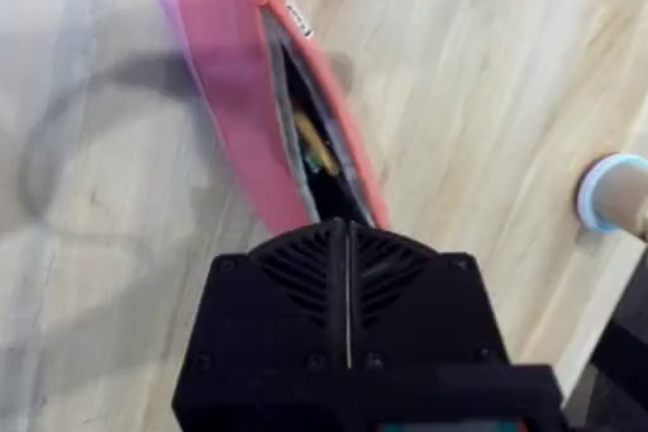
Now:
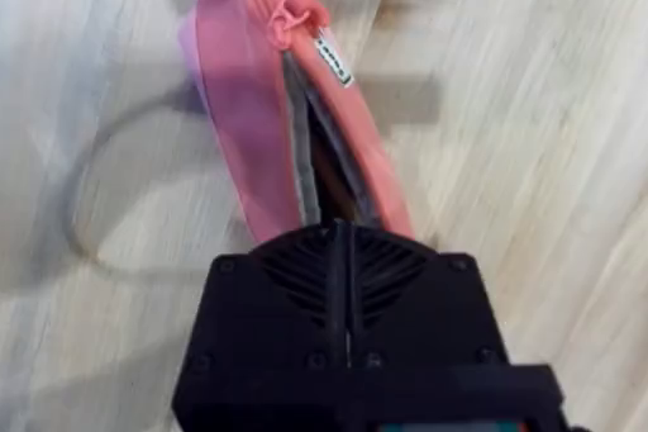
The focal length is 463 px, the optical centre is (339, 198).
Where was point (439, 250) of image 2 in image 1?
[389, 178]
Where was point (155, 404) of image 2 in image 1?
[154, 326]
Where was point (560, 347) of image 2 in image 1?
[489, 253]
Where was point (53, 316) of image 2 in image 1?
[59, 253]
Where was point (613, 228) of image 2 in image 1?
[526, 154]
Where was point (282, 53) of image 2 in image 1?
[261, 9]
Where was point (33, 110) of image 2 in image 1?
[30, 68]
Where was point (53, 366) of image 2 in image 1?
[61, 298]
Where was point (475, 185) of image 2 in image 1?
[415, 122]
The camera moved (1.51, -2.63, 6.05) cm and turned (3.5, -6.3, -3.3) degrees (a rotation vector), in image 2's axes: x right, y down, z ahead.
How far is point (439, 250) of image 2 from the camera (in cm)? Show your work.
Match in image 1: (389, 178)
Lens distortion: small
Without the rotation = (389, 178) rotated by (-3.5, 6.3, 3.3) degrees = (442, 211)
Shift in y = 211 - 250 = -39 px
Pixels from centre = 211 - 198 = 13 px
Depth = (focal length · move down - pixels from centre · move ahead) / shift = (463 · (-2.63) - 13 · 6.05) / (-39) = (-1217.69 - 78.65) / (-39) = -1296.34 / (-39) = 33.2 cm
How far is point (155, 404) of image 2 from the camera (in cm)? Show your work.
Match in image 1: (154, 326)
Lens distortion: small
Without the rotation = (154, 326) rotated by (-3.5, 6.3, 3.3) degrees = (200, 342)
Shift in y = 342 - 404 = -62 px
Pixels from centre = 342 - 198 = 144 px
Depth = (focal length · move down - pixels from centre · move ahead) / shift = (463 · (-2.63) - 144 · 6.05) / (-62) = (-1217.69 - 871.2) / (-62) = -2088.89 / (-62) = 33.7 cm
